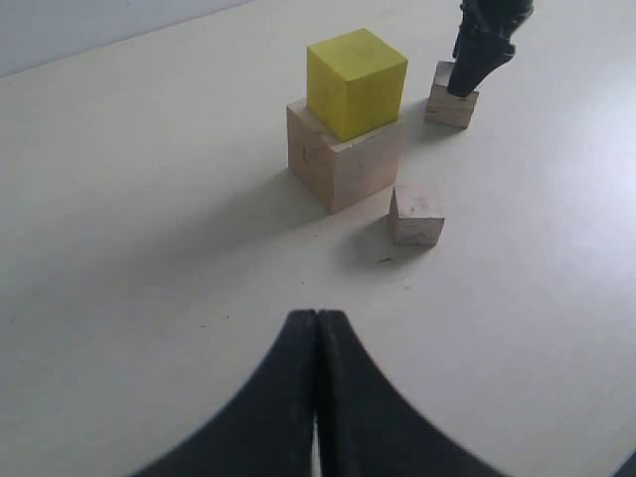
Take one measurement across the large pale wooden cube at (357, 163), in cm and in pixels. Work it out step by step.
True size ≈ 10.9 cm
Edge pixels: (288, 149), (396, 172)
Size in pixels = sqrt((396 - 288)^2 + (172 - 149)^2) = 110 px
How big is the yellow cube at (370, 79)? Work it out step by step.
True size ≈ 9.0 cm
Edge pixels: (307, 100), (405, 68)
Size in pixels = sqrt((405 - 307)^2 + (100 - 68)^2) = 103 px
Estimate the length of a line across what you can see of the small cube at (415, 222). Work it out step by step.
True size ≈ 4.7 cm
Edge pixels: (412, 245), (420, 194)
Size in pixels = sqrt((420 - 412)^2 + (245 - 194)^2) = 52 px
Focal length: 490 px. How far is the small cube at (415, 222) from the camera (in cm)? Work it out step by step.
Distance from the camera = focal length * true size / size in pixels = 490 * 4.7 / 52 = 44.3 cm
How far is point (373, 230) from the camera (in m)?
0.458
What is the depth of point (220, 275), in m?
0.423
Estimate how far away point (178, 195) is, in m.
0.483
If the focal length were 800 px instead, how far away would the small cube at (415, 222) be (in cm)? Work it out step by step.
Distance from the camera = focal length * true size / size in pixels = 800 * 4.7 / 52 = 72.3 cm
